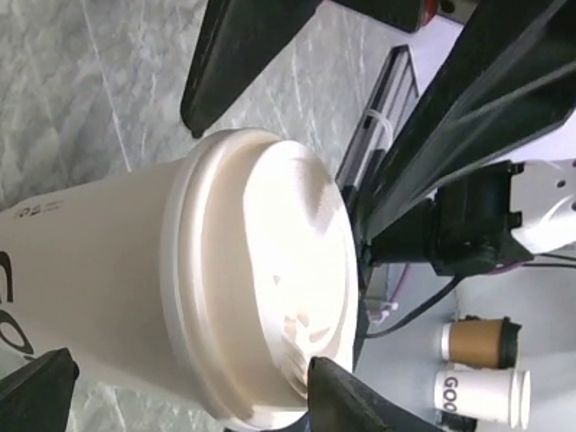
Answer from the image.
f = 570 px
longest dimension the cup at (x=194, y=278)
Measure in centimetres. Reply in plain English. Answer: The span of the cup at (x=194, y=278) along its longest direction is 11.9 cm.
